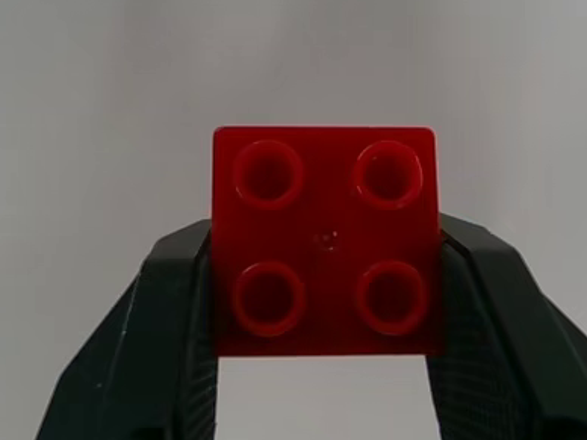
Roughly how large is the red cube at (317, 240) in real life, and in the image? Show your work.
Actual size ≈ 3.1 cm
Edge pixels: (212, 242), (439, 239)
Size in the image = √((439 − 212)² + (242 − 239)²) = 227 px
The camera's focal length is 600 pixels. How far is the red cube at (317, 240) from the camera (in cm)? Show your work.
Depth = focal length × actual size / size in the image = 600 × 3.1 / 227 = 8.2 cm
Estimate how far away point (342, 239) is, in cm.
8.2
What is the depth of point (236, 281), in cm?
8.0
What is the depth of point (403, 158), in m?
0.083
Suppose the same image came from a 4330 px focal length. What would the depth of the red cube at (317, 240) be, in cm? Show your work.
Depth = focal length × actual size / size in the image = 4330 × 3.1 / 227 = 59.1 cm
